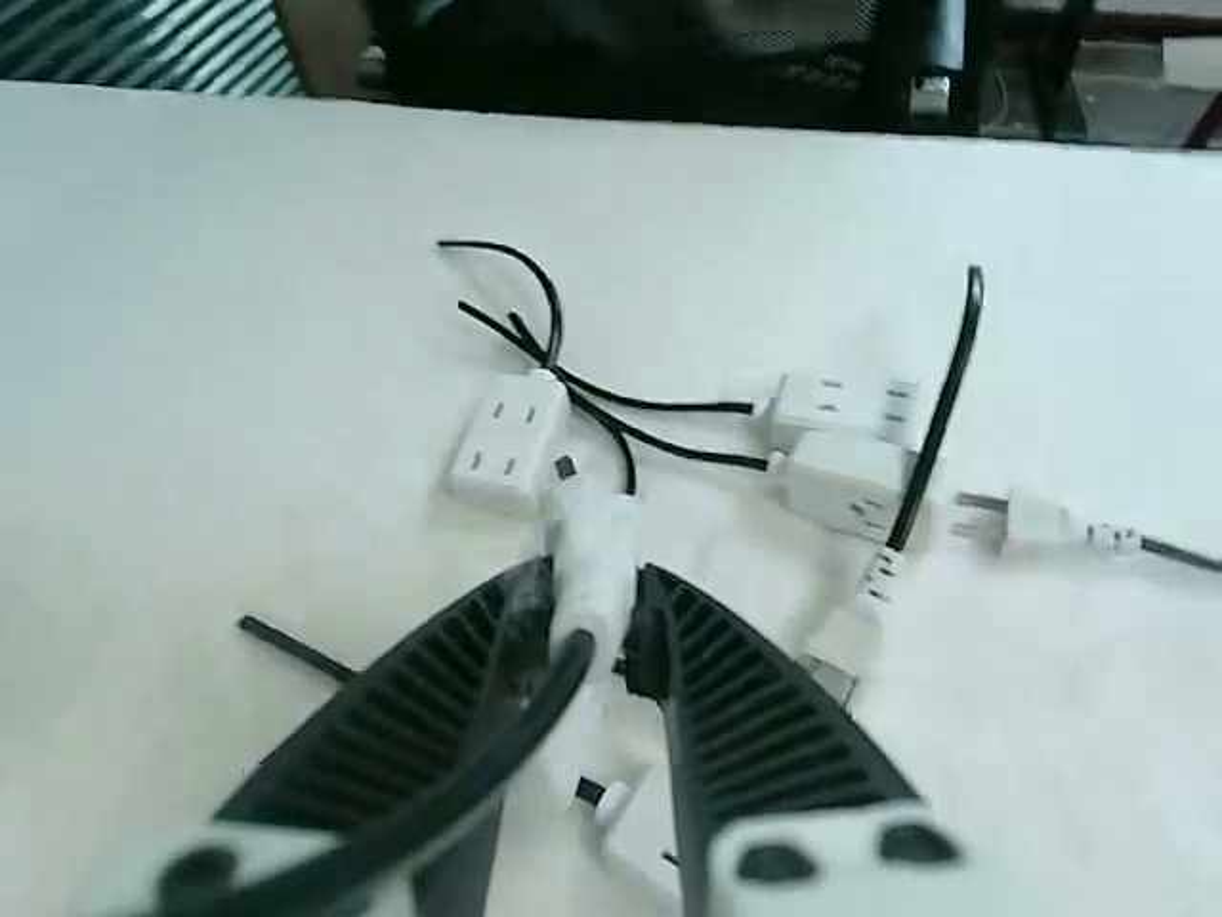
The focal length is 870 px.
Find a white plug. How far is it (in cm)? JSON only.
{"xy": [510, 444], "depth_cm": 30.5}
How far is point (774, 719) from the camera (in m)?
0.095
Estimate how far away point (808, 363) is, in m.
0.332
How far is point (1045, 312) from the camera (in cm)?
33.6
